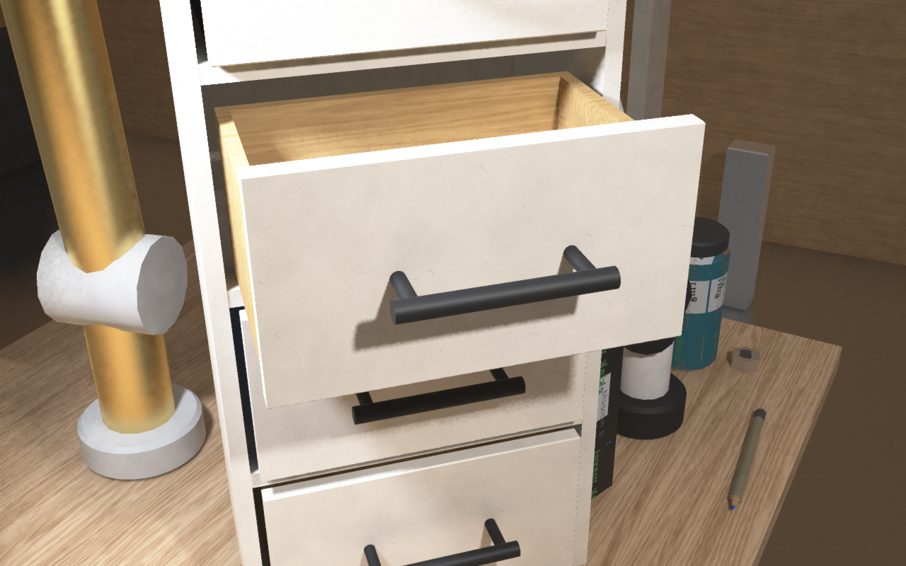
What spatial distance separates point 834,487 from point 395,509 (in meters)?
1.846

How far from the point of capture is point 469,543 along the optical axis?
2.393 feet

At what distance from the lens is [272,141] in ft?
1.948

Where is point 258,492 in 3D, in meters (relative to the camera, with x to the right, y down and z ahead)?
(-0.142, 0.154, 0.757)

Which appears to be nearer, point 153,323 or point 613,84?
point 613,84

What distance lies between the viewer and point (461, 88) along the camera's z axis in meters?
0.613

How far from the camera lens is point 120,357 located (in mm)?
846

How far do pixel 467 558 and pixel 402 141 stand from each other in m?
0.281

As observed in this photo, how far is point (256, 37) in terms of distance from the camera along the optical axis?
52.4 centimetres

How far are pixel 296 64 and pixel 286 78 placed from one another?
16.0 cm

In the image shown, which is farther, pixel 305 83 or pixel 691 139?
pixel 305 83

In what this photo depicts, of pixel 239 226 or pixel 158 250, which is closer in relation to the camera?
pixel 239 226

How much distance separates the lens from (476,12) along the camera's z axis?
1.811ft

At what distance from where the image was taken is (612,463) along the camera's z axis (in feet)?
2.816

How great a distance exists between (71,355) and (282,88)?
1.613 feet

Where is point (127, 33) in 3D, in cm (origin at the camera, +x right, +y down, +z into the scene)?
(-128.6, -98.7, 409.2)

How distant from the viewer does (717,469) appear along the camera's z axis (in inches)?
35.00
